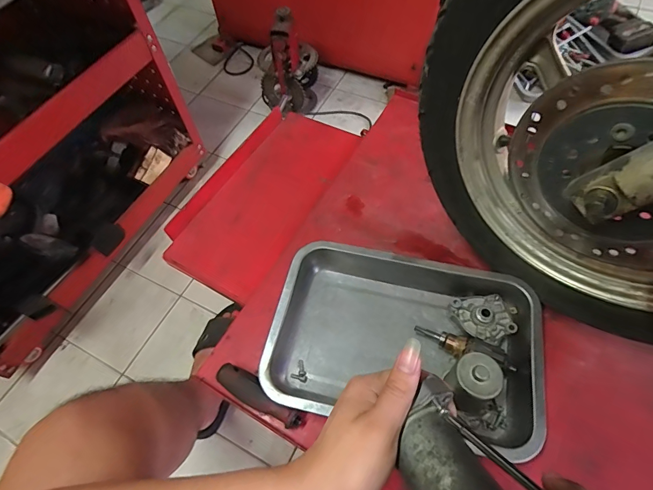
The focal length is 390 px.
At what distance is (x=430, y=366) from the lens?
0.486 metres

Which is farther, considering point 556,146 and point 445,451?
point 556,146

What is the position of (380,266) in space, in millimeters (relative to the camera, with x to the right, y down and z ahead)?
(74, 29, 533)

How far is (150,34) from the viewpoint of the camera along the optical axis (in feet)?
2.530

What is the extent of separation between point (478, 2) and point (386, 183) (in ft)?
1.043

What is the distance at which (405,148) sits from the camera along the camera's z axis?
2.183ft

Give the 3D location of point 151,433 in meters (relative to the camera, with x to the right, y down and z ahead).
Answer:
(-0.174, 0.188, 0.386)

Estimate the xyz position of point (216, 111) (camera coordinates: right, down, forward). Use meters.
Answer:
(-0.341, -0.414, 1.206)

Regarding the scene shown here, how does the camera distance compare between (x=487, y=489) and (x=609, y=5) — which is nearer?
(x=487, y=489)

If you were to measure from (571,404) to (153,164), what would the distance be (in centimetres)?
94.0

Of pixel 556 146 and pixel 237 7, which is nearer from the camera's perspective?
pixel 556 146

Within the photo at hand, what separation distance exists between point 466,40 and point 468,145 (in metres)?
0.114

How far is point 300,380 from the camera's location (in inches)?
18.55

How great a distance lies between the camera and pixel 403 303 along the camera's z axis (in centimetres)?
52.1

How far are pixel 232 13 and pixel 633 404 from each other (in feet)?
4.807

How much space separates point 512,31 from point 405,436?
344 mm

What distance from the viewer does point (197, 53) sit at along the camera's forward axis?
137.0 centimetres

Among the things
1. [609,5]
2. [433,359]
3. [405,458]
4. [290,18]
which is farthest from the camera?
[609,5]

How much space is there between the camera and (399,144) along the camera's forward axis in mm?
671

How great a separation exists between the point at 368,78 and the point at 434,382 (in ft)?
3.821

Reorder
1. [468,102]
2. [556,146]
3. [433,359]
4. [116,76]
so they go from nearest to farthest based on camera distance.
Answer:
1. [556,146]
2. [468,102]
3. [433,359]
4. [116,76]

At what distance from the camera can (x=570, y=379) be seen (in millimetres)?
468

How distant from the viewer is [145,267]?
0.966 metres
